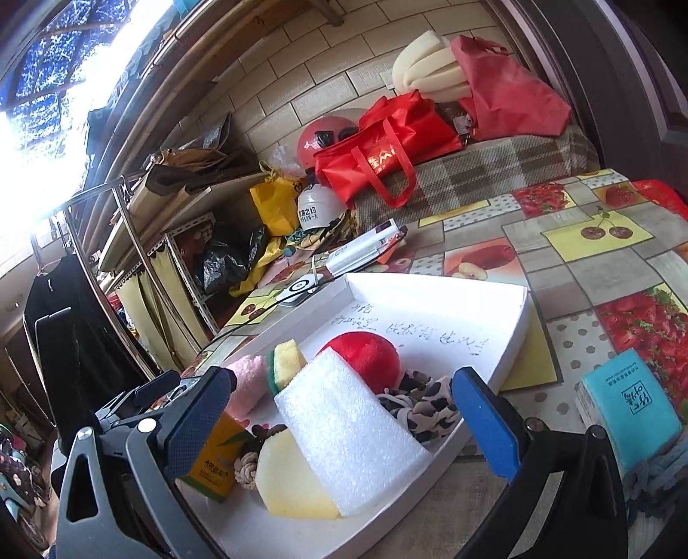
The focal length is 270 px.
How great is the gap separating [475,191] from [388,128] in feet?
0.907

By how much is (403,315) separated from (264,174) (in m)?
0.979

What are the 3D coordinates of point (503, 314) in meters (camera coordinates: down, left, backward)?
(0.020, -0.135, -0.191)

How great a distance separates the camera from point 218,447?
0.543 feet

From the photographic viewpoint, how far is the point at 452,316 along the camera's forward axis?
0.240 meters

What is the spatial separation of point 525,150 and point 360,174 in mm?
443

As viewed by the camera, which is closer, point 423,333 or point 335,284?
point 423,333

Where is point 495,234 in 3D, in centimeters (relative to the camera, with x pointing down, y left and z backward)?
(-9.0, -24.4, -36.1)

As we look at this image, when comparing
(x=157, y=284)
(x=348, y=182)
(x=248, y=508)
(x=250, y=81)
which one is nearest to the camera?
(x=248, y=508)

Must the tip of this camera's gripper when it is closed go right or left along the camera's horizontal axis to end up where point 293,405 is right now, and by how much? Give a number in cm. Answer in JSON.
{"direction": "left", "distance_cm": 2.9}

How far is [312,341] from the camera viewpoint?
0.325 metres

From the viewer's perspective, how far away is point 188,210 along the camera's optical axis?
821mm

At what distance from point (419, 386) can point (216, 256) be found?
40.47 inches

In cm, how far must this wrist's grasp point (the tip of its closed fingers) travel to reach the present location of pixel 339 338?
8.4

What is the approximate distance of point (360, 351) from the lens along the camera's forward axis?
187 millimetres

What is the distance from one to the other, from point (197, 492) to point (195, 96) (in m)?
1.526

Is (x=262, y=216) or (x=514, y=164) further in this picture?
(x=262, y=216)

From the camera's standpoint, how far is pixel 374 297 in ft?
1.099

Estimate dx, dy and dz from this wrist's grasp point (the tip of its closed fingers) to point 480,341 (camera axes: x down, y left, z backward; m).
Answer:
(0.006, -0.117, -0.072)

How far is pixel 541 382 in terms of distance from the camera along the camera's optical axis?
13.8 centimetres

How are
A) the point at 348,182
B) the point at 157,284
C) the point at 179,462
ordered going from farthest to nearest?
the point at 157,284, the point at 348,182, the point at 179,462

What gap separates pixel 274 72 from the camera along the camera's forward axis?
33.47 inches

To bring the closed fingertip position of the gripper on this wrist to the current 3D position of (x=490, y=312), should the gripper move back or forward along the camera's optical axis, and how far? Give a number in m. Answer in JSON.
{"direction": "forward", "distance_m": 0.072}

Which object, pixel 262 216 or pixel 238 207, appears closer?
pixel 262 216

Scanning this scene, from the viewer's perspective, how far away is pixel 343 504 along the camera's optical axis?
93 millimetres

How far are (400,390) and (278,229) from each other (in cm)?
90.1

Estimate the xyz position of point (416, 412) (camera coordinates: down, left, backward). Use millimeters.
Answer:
(68, -42, -134)
